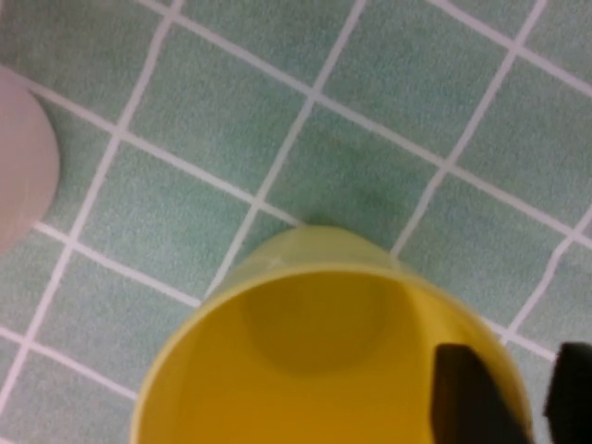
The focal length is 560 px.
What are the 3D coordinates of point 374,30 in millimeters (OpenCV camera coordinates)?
(29, -68, 192)

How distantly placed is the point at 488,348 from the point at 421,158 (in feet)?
0.324

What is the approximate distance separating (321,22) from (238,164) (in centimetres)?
5.6

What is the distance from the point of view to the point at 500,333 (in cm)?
21.7

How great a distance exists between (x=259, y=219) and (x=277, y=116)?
0.038 meters

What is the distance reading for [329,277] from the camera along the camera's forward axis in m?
0.200

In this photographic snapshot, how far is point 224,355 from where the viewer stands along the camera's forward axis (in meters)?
0.180

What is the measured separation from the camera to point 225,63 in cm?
19.1

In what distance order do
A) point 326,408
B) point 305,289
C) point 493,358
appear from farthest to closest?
point 305,289 → point 326,408 → point 493,358

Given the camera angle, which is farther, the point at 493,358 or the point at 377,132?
the point at 377,132

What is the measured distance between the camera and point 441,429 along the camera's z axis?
0.105 meters

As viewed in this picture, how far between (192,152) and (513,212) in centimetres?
11.9

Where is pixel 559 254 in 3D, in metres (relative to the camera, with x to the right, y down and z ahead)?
(0.101, 0.010, 0.211)

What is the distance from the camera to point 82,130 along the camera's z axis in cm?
19.4

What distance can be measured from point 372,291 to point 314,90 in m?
0.074

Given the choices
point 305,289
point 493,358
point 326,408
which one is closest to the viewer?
point 493,358

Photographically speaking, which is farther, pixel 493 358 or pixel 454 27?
pixel 454 27

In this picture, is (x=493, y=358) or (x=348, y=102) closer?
(x=493, y=358)

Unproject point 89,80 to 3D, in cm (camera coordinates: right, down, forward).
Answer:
(-6.7, -5.0, 19.1)

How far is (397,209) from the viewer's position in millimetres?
205

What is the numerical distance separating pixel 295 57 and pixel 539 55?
8.5 cm

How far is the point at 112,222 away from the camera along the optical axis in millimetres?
200

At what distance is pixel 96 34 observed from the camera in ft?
0.617
